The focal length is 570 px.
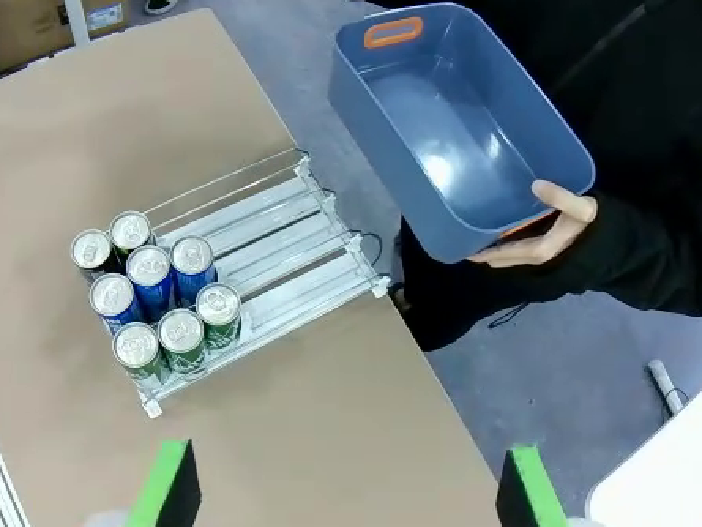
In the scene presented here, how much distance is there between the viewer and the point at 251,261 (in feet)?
2.652

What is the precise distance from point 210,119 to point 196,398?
0.460 meters

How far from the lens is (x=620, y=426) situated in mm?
1820

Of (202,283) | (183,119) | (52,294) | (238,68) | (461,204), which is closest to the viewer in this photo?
(461,204)

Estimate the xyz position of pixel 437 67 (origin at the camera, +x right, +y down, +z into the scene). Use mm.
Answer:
(114, -258, 708)

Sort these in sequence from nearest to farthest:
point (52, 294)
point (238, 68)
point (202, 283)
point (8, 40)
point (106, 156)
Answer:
point (202, 283)
point (52, 294)
point (106, 156)
point (238, 68)
point (8, 40)

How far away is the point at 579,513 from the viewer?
1664 millimetres

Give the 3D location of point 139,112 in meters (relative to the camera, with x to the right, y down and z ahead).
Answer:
(-0.351, -0.256, 0.884)

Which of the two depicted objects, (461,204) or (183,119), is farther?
(183,119)

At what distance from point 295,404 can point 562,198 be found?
1.422 ft

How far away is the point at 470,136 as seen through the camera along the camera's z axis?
0.678 meters

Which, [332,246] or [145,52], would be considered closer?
[332,246]

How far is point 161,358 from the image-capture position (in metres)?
0.641

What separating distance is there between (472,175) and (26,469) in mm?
681

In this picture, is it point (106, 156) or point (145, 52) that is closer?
point (106, 156)

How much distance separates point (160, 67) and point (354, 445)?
2.350 ft

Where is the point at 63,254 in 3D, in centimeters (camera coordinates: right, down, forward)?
(-42.1, -1.8, 76.0)

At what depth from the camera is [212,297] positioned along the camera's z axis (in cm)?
63.5

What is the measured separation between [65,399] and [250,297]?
29.6cm

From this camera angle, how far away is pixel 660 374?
6.179 feet

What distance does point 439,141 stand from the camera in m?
0.666

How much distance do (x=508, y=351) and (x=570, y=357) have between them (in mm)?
249

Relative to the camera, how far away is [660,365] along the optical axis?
189.6 cm
